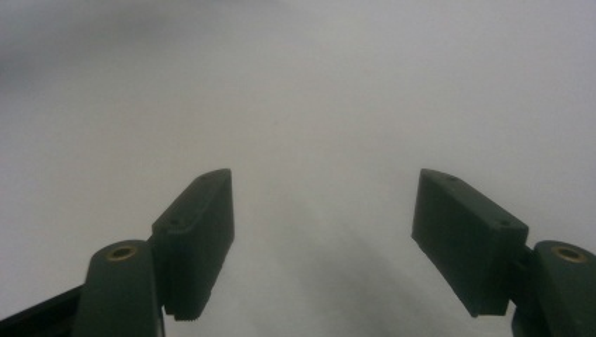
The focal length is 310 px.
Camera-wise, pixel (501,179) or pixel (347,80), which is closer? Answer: Pixel (501,179).
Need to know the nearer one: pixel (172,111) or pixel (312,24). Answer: Pixel (172,111).
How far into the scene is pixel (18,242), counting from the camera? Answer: 0.154 metres.
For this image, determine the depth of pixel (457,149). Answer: 0.165 metres.
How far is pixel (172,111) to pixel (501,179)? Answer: 0.201 metres.
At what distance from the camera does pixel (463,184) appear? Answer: 0.087 metres.
